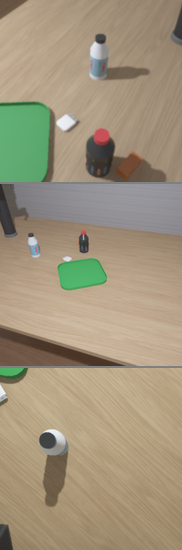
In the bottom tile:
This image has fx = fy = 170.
Give the end-effector-frame move to the bottle at column 51, row 442, all three parts. (Unit: cm) Roughly is fine. Write numbers in words.
Answer:
Left: six centimetres, up: one centimetre, forward: twenty-three centimetres.
